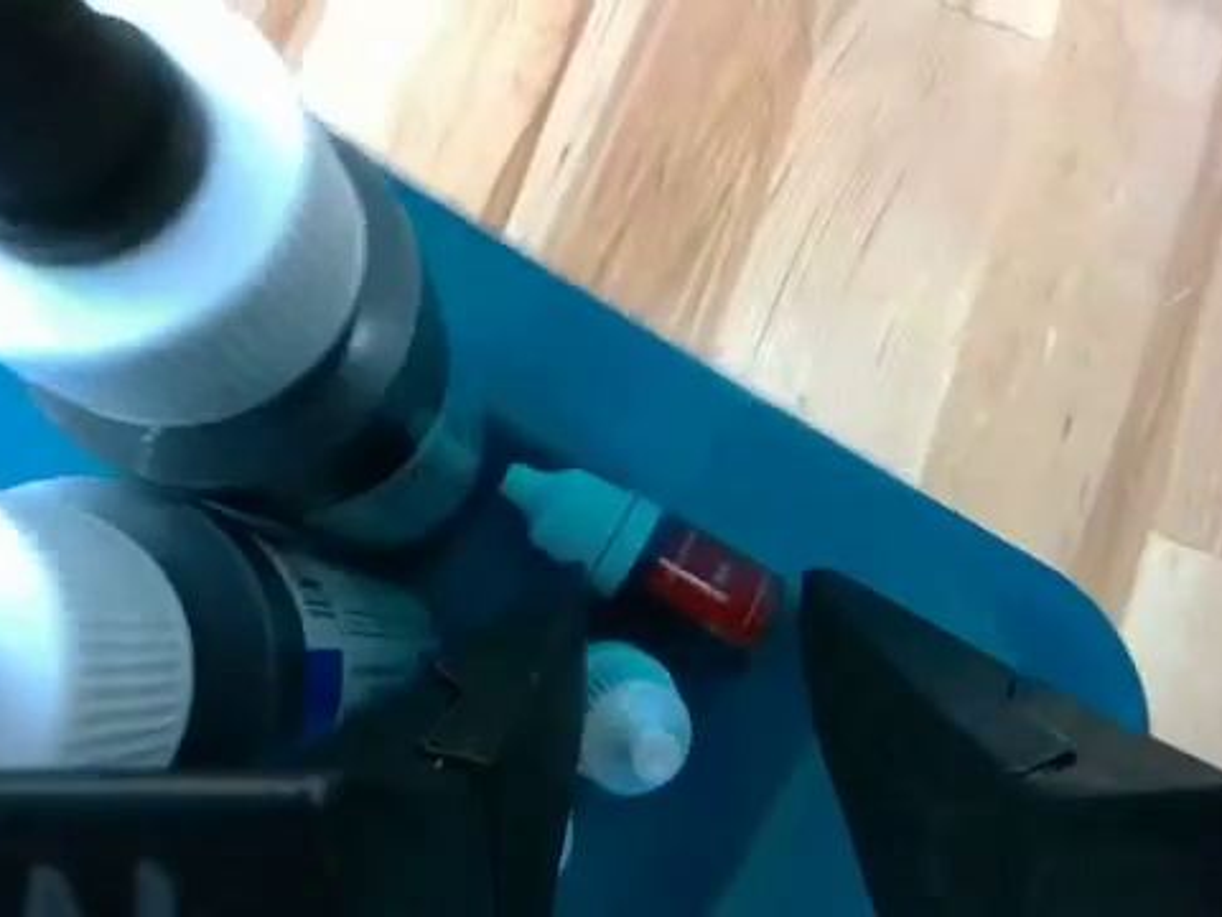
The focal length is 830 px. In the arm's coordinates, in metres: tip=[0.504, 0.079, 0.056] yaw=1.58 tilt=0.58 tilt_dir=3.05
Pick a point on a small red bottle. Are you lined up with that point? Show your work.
Small red bottle: at (655, 561)
Spot straight below the gripper: (697, 615)
Offset right in the image ≈ -0.007 m
Offset up in the image ≈ 0.008 m
Image right, in the arm's axes = (cos(yaw), sin(yaw)) = (cos(1.58), sin(1.58)) = (-0.009, 1.000)
Image up, in the arm's axes = (-sin(yaw), cos(yaw)) = (-1.000, -0.009)
Move = offset right × image right + offset up × image up = -0.007 × (-0.009, 1.000) + 0.008 × (-1.000, -0.009) = (-0.008, -0.007) m
New position = tip + move = (0.504, 0.079) + (-0.008, -0.007) = (0.496, 0.072) m
Distance to move = √((-0.008)² + (-0.007)²) = 0.011 m
Lined up (within 0.02 m)? 0.011 < 0.02, so yes
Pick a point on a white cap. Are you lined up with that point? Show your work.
White cap: at (635, 714)
Spot straight below the gripper: (697, 615)
Offset right in the image ≈ -0.010 m
Offset up in the image ≈ -0.014 m
Image right, in the arm's axes = (cos(yaw), sin(yaw)) = (cos(1.58), sin(1.58)) = (-0.009, 1.000)
Image up, in the arm's axes = (-sin(yaw), cos(yaw)) = (-1.000, -0.009)
Move = offset right × image right + offset up × image up = -0.010 × (-0.009, 1.000) + (-0.014) × (-1.000, -0.009) = (0.014, -0.010) m
New position = tip + move = (0.504, 0.079) + (0.014, -0.010) = (0.518, 0.069) m
Distance to move = √(0.014² + (-0.010)²) = 0.017 m
Lined up (within 0.02 m)? 0.017 < 0.02, so yes
